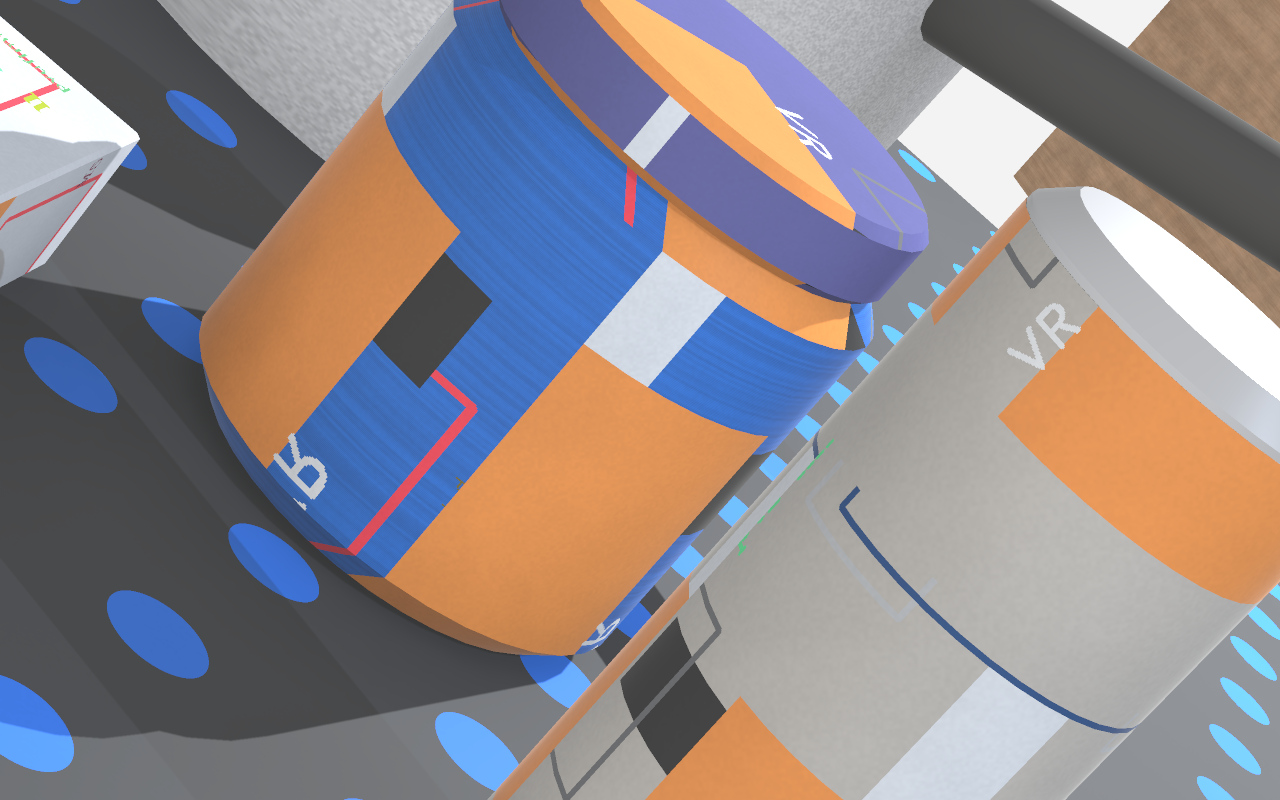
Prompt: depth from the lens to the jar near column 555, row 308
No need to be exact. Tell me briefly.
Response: Close to 435 millimetres.

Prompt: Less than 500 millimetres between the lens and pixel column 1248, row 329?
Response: yes

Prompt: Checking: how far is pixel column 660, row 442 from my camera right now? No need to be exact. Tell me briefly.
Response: Somewhere near 447 millimetres.

